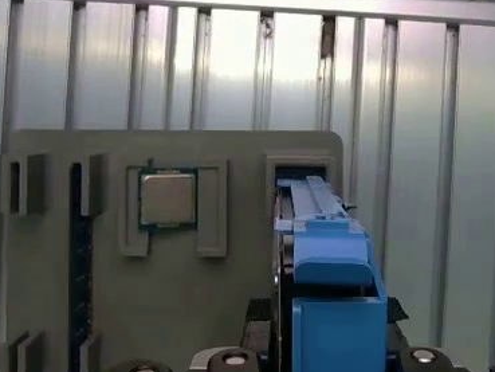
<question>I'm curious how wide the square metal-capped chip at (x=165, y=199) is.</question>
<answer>It's about 3.2 centimeters across.</answer>
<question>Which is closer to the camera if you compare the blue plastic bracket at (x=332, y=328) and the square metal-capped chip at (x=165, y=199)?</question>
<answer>That would be the blue plastic bracket.</answer>
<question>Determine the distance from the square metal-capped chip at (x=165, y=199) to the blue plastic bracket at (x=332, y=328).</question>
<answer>~21.9 centimeters</answer>
